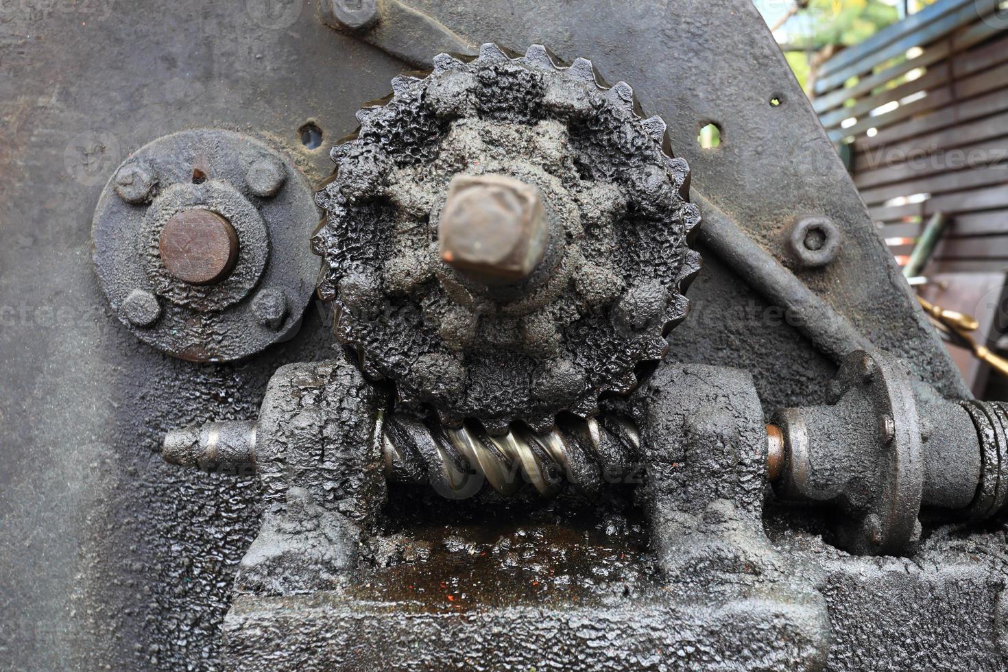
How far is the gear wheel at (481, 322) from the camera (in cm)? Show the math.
Edges: (314, 237), (691, 237)
Physical size: about 16.4 cm
Size in pixels = 691 - 314 = 377 px
Focal length: about 1000 px
Depth = focal length * physical size / size in pixels = 1000 * 16.4 / 377 = 43.5 cm
